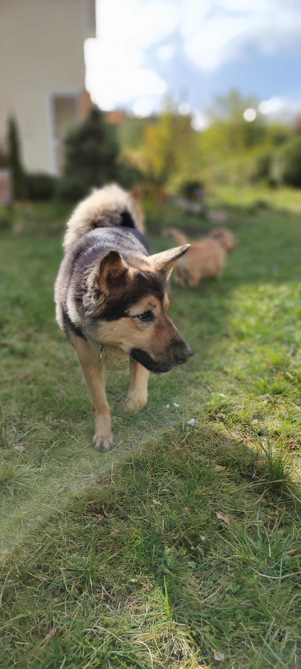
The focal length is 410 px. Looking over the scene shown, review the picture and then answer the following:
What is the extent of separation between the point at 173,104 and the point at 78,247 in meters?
17.2

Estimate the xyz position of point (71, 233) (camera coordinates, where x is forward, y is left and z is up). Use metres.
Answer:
(3.39, 0.65, 0.83)

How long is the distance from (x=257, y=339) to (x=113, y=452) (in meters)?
2.15

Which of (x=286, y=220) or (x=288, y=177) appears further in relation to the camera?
(x=288, y=177)

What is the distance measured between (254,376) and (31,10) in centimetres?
1692

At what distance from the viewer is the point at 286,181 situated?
1963 cm

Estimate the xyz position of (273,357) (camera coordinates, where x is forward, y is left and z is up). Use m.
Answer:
(3.64, -1.09, -0.21)

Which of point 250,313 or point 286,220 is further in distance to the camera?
point 286,220

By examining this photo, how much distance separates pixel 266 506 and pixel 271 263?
5781 mm

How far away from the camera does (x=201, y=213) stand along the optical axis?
40.4ft

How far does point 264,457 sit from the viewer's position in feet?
8.57

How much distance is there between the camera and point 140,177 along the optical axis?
468 inches

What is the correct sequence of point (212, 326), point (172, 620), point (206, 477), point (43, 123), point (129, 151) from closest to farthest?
point (172, 620)
point (206, 477)
point (212, 326)
point (43, 123)
point (129, 151)

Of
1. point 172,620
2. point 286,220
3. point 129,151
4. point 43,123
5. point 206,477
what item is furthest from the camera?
point 129,151

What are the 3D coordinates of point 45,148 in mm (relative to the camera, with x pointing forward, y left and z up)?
(15496, 3936, 6998)

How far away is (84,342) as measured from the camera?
8.45ft

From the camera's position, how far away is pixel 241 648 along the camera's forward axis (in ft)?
5.56

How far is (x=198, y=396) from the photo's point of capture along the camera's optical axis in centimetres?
332

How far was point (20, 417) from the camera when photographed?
316cm

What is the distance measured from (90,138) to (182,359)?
10.1 meters

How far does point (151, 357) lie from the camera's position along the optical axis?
2.33 m

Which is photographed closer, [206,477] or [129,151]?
[206,477]

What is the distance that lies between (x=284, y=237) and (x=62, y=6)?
12.4 meters
